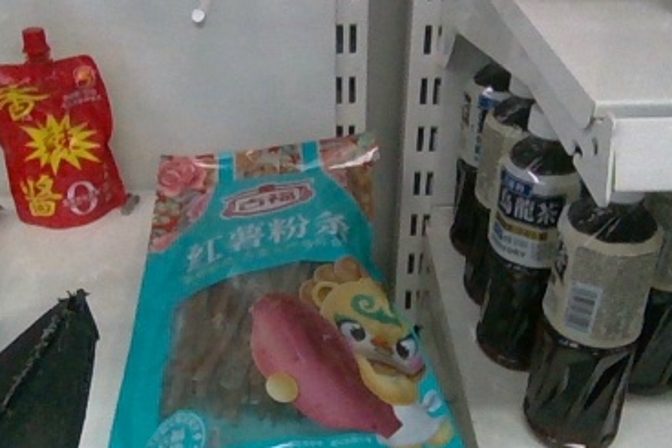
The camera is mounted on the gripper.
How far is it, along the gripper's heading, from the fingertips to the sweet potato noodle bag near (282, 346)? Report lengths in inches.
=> 9.9 inches
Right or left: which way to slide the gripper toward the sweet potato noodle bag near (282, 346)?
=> left
